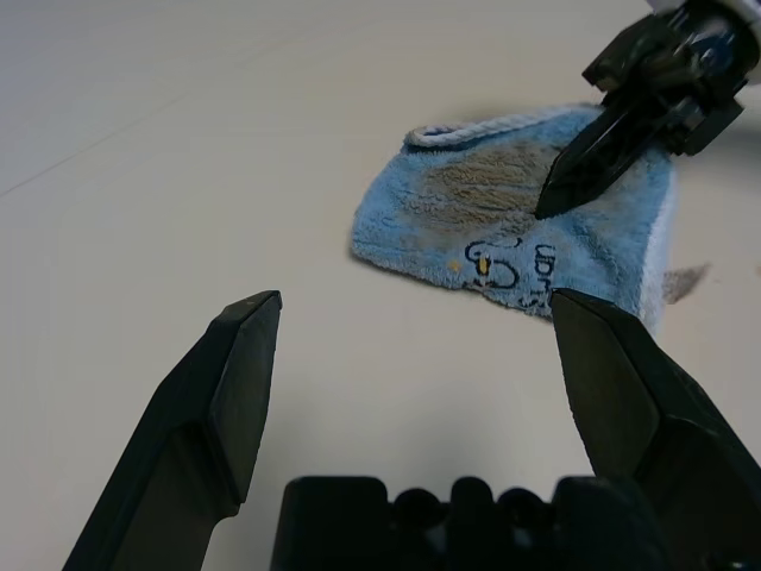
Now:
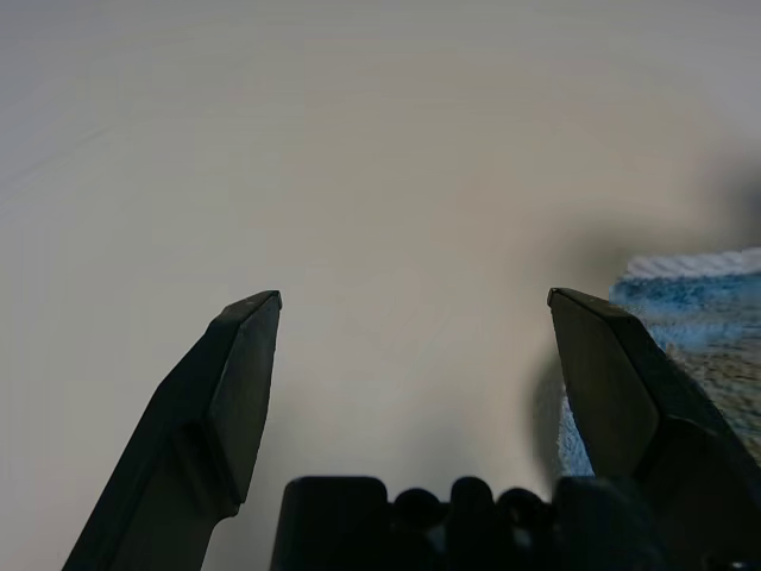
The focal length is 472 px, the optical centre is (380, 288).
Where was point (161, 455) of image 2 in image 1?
on the gripper
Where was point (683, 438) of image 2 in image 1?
on the gripper
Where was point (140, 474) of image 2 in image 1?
on the gripper
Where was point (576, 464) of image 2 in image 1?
hidden
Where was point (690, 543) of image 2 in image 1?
on the gripper
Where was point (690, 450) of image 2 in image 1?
on the gripper
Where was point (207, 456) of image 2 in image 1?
on the gripper
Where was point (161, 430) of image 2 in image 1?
on the gripper
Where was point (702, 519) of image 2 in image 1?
on the gripper
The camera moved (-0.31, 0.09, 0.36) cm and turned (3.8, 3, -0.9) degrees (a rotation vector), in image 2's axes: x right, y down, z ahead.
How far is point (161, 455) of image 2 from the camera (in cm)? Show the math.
Match in image 1: it moves with the camera, so can't triangulate
Depth: about 7.1 cm
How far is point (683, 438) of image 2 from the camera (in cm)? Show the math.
Match in image 1: it moves with the camera, so can't triangulate
Depth: about 7.7 cm
